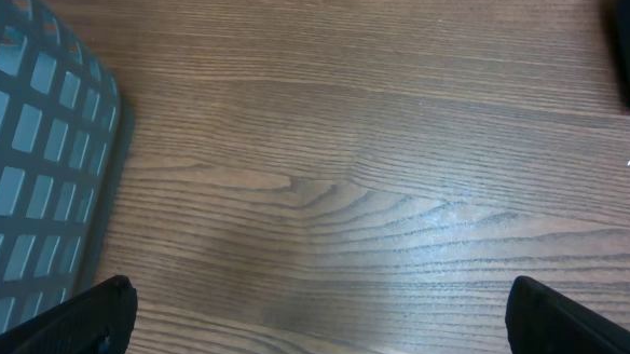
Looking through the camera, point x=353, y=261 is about 28.6 centimetres away.
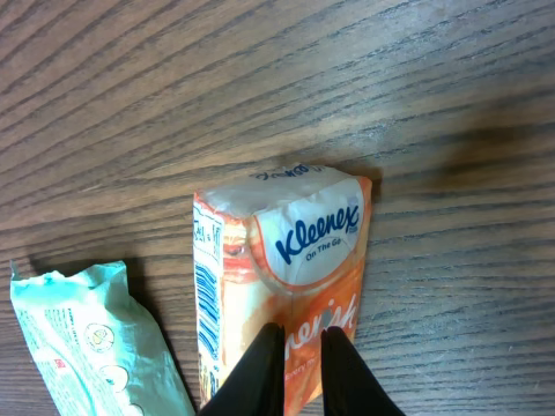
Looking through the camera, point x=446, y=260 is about 12.2 centimetres away.
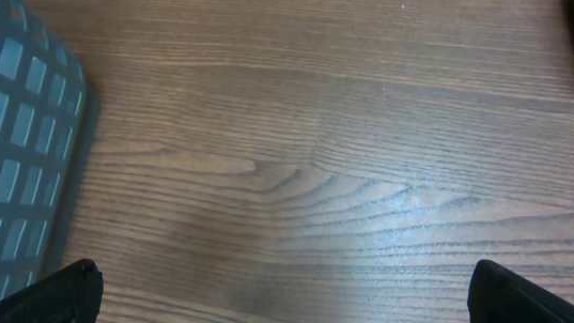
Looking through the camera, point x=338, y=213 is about 29.1 centimetres away.
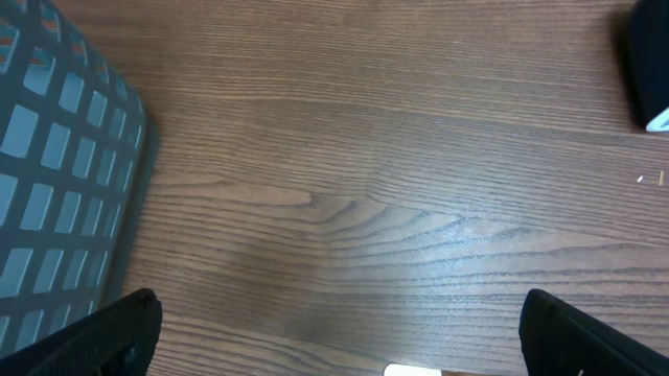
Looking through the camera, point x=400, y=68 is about 32.7 centimetres away.
